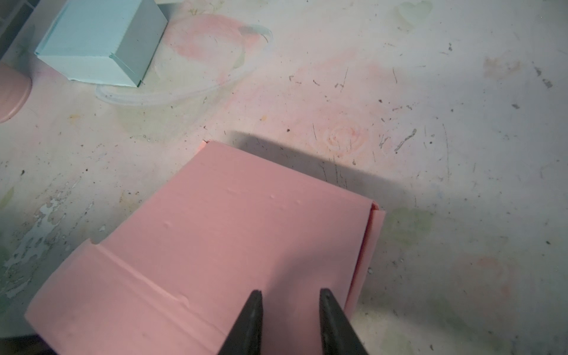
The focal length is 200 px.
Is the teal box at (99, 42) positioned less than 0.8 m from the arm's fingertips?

Yes

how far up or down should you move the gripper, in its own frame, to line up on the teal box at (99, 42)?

Up 0.126 m

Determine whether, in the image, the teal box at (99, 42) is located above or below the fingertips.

Above

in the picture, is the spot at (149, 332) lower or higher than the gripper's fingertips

Lower

